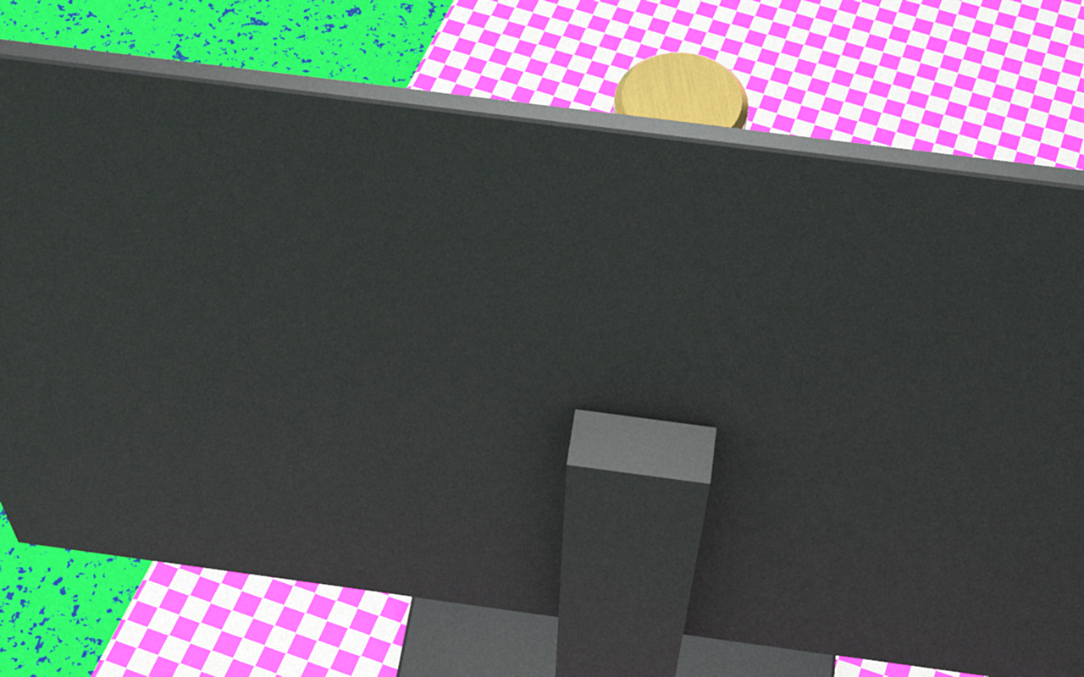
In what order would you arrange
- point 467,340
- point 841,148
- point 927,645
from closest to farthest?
point 841,148, point 467,340, point 927,645

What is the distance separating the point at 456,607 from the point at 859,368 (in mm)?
361

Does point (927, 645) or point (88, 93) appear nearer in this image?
point (88, 93)

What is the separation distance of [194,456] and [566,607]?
17.3cm

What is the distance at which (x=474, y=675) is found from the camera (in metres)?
0.99

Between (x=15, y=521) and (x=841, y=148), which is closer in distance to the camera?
(x=841, y=148)

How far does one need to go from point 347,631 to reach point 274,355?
0.29 metres

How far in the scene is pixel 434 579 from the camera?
2.974 ft

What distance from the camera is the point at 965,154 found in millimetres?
1193

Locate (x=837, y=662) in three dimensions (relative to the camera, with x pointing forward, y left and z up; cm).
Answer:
(100.7, -15.2, -16.7)

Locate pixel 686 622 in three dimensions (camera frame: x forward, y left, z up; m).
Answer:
(0.906, -0.067, -0.132)

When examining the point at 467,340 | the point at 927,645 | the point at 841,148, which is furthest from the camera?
the point at 927,645

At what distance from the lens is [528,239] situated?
2.215 feet

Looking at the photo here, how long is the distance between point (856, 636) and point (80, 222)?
404mm

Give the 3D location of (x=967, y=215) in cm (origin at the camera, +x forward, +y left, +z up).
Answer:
(63.0, -13.7, 4.0)

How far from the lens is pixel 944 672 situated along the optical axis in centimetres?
100.5

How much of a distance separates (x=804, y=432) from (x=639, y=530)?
79mm

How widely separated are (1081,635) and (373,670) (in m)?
0.35

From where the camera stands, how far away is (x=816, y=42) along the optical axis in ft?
4.07

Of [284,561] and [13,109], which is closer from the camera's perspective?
[13,109]

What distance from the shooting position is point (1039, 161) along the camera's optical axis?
1.19 metres

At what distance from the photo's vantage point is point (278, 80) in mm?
629

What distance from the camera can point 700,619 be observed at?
0.90 m
